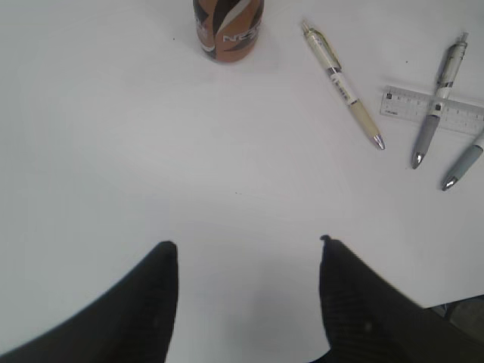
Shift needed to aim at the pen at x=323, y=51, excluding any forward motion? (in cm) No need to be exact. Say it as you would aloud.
seven centimetres to the right, five centimetres up
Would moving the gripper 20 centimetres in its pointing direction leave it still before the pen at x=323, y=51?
yes
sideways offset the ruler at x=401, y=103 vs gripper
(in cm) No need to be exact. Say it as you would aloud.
fifteen centimetres to the right
